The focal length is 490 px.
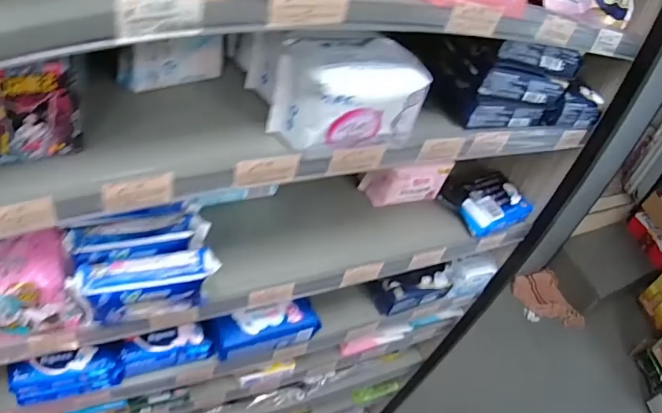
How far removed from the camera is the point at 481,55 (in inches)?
18.55

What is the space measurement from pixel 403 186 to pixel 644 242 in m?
2.135

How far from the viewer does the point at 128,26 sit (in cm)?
25.8

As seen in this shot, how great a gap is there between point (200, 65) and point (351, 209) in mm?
312

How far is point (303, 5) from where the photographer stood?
0.304m

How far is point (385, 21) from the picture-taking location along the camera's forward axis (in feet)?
1.489

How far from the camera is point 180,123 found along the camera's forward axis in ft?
1.410

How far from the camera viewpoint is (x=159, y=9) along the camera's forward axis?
0.262m

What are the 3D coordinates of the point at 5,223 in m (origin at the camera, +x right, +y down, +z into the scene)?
(-0.249, 0.006, 0.312)

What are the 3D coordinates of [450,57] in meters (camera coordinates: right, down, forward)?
(0.136, -0.168, 0.516)

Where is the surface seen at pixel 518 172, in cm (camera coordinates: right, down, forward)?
(30.4, -6.1, 74.1)

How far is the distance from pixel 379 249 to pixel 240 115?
0.271 metres

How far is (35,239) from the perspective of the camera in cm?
41.3

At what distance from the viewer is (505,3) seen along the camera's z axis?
370 mm

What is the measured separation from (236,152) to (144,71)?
13.5 cm

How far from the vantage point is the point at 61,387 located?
524 millimetres

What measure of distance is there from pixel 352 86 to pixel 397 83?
0.139 feet
